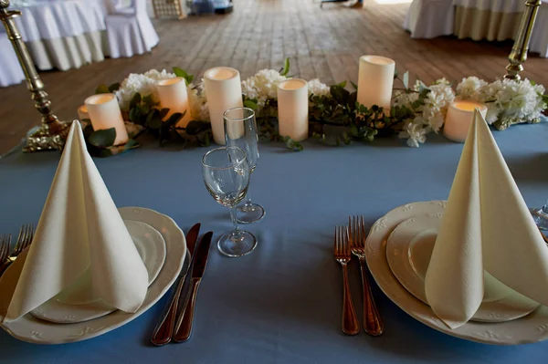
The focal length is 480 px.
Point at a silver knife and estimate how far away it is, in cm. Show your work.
Location: (172, 309)
Edge pixels: (159, 346), (198, 223)
Size in the image = sqrt((198 - 159)^2 + (346 - 223)^2) = 129 px
Physical size ≈ 17.2 cm
Distance from the camera = focal length * physical size / size in the image = 480 * 17.2 / 129 = 64.0 cm
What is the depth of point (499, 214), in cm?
59.8
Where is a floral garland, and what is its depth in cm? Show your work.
Location: (333, 107)
Edge pixels: (100, 92), (545, 107)
Size in the image = sqrt((545 - 100)^2 + (107 - 92)^2) = 445 px
Physical size ≈ 103.8 cm
Distance from the camera = focal length * physical size / size in the image = 480 * 103.8 / 445 = 112.0 cm
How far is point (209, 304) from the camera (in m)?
0.677
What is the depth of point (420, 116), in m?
1.068
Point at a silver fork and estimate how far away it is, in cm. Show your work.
Location: (368, 299)
Edge pixels: (353, 216), (374, 336)
Size in the image = sqrt((374 - 353)^2 + (336 - 216)^2) = 122 px
Physical size ≈ 16.5 cm
Distance from the camera = focal length * physical size / size in the image = 480 * 16.5 / 122 = 64.9 cm
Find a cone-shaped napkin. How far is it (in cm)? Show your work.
Location: (79, 240)
Edge pixels: (79, 125), (90, 295)
Size in the image = sqrt((90 - 79)^2 + (295 - 125)^2) = 170 px
Physical size ≈ 22.7 cm
Distance from the camera = focal length * physical size / size in the image = 480 * 22.7 / 170 = 64.1 cm
